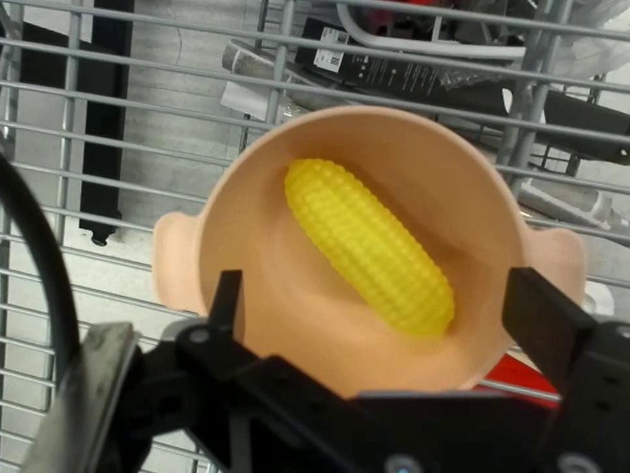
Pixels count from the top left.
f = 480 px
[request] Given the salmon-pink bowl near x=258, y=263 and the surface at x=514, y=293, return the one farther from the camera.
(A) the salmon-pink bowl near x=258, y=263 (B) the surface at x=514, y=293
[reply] (A) the salmon-pink bowl near x=258, y=263
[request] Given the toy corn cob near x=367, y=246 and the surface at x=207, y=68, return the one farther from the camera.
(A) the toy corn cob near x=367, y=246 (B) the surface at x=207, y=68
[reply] (B) the surface at x=207, y=68
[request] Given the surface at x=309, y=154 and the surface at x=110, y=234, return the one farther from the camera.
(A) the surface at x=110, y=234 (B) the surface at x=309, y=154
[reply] (A) the surface at x=110, y=234
